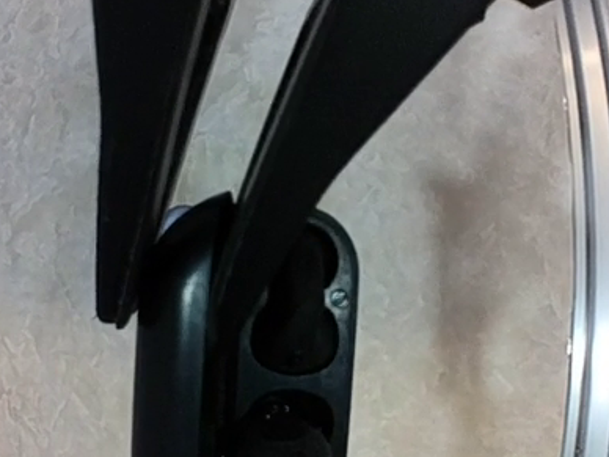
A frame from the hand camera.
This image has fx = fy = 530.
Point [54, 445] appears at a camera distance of 421 millimeters.
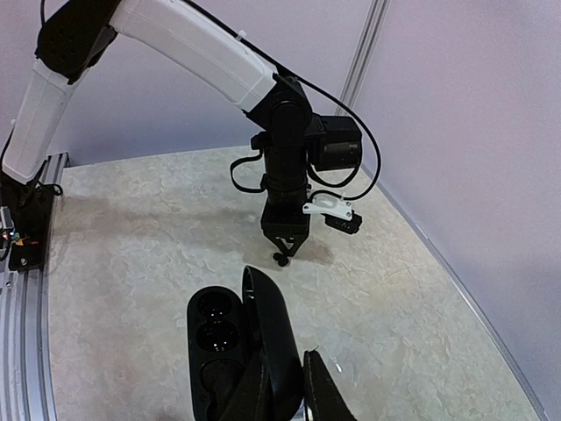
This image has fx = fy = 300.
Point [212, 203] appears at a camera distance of 551 millimeters.
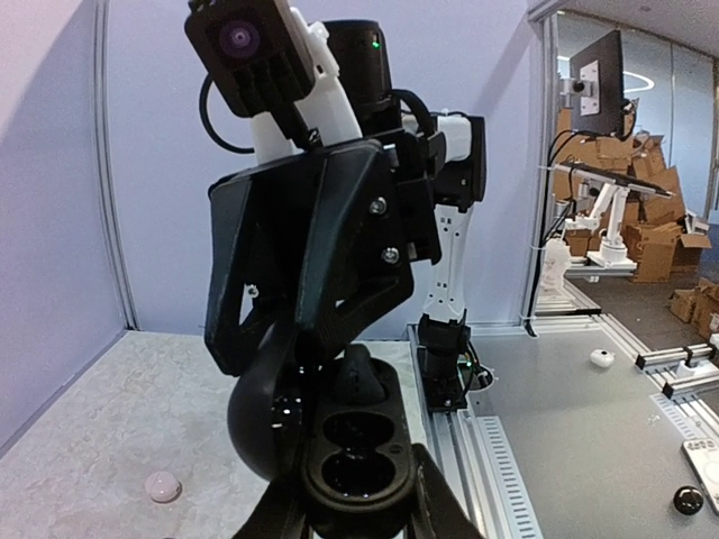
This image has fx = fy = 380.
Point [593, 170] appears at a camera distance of 760 millimeters.
